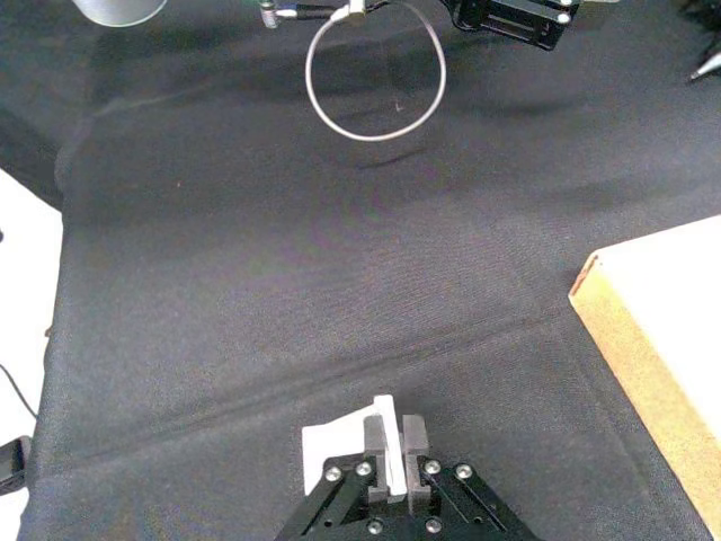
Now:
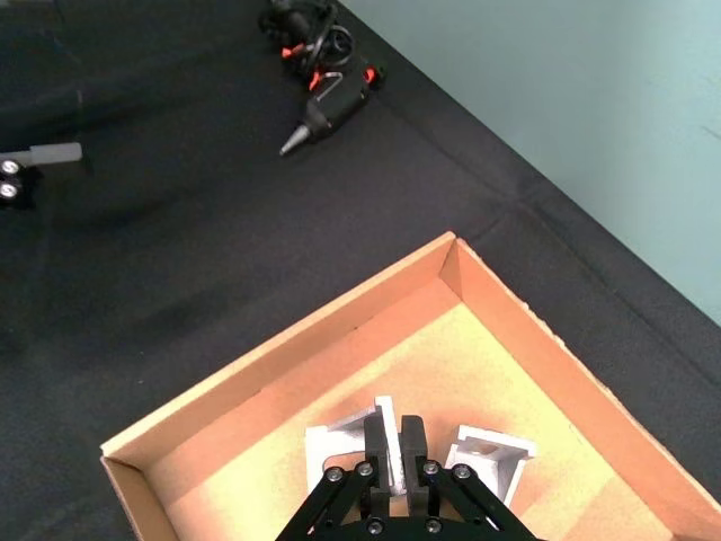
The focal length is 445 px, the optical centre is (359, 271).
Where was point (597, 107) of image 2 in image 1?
out of view
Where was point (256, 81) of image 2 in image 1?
[648, 18]
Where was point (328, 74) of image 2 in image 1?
out of view
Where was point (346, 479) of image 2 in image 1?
on the gripper
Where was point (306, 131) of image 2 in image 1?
out of view
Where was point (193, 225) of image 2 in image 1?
[600, 126]
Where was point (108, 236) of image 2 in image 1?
[523, 122]
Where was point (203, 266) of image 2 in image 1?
[615, 159]
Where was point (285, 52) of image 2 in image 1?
out of view
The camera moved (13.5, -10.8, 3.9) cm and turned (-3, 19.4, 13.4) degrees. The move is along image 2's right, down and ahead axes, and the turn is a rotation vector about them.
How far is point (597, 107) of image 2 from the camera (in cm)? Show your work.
Same point in image 1: out of view, so can't triangulate
Estimated depth ~ 55.8 cm
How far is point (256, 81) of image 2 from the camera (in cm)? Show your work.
Same point in image 1: (648, 18)
Lens distortion: small
Without the rotation = (648, 18) rotated by (3, -19.4, -13.4) degrees = (414, -19)
Disparity in x = 414 - 256 = 158 px
Pixels from centre = 414 - 359 = 55 px
Depth = (focal length * move right - pixels from centre * move ahead) / disparity = (445 * 13.5 - 55 * 3.9) / 158 = (6007.5 - 214.5) / 158 = 5793 / 158 = 36.7 cm
